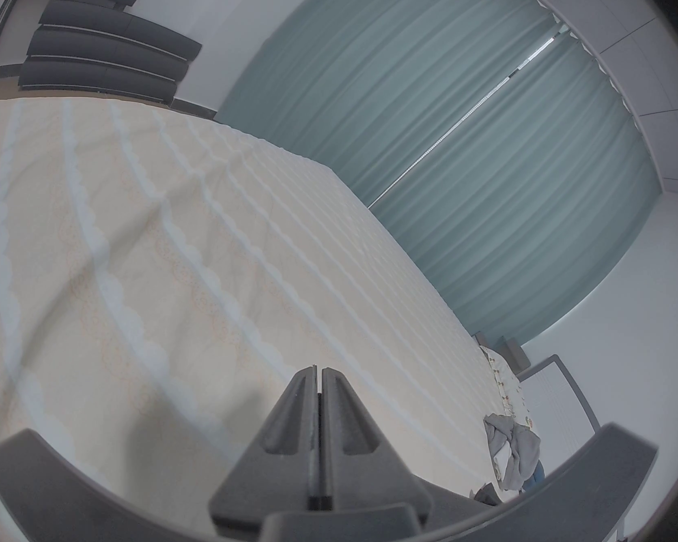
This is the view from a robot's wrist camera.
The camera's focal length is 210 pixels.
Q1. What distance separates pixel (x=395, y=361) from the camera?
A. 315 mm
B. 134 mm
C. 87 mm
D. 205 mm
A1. A

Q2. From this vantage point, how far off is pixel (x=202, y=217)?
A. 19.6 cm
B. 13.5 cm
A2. A

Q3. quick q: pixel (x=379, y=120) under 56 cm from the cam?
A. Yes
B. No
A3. B

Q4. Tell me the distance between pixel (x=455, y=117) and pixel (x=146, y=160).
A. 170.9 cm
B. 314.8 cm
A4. A

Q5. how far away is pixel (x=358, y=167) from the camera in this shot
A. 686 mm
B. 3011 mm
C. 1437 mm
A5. C

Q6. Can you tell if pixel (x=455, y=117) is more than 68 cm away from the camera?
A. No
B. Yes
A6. B

